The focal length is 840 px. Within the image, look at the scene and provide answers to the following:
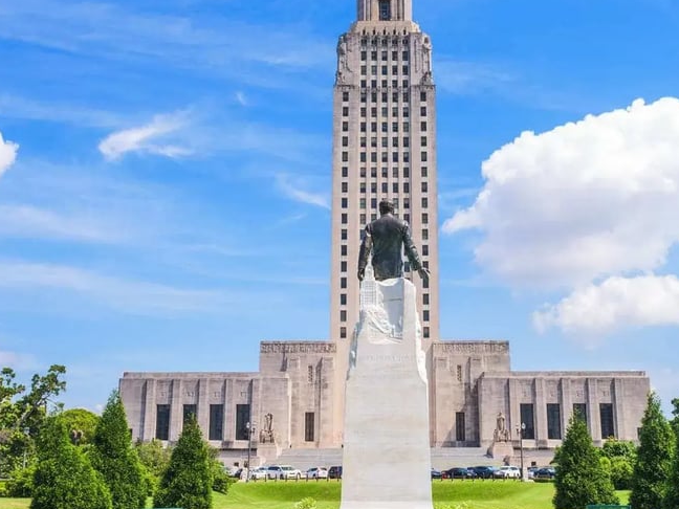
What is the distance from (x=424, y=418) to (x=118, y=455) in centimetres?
1747

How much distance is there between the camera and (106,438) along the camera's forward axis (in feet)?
100

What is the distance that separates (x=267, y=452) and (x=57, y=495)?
48.3 meters

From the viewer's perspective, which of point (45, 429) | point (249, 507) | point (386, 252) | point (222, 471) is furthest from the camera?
point (222, 471)

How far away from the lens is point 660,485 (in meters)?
28.9

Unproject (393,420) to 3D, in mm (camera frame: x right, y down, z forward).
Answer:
(1057, 3227, 16155)

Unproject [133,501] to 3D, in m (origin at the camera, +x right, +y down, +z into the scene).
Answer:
(-7.29, 8.79, 30.06)

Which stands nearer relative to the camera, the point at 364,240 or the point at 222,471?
the point at 364,240

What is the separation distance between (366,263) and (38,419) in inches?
2103

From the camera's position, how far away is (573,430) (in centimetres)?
3115

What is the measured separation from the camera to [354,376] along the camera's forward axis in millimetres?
16436

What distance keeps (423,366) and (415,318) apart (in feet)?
3.22

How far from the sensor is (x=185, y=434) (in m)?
33.5

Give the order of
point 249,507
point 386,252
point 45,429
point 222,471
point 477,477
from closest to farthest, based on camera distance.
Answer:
point 386,252 → point 45,429 → point 249,507 → point 222,471 → point 477,477

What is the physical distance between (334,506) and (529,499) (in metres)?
9.65

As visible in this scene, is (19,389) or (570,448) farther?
(19,389)

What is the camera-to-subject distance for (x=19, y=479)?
4044cm

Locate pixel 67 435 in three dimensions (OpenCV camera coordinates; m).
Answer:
(-9.42, 6.30, 29.52)

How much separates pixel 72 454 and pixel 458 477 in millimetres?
34955

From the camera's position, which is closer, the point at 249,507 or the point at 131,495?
the point at 131,495

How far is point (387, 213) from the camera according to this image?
17917 millimetres

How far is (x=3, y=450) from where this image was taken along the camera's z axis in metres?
60.4

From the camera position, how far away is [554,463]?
3333 centimetres
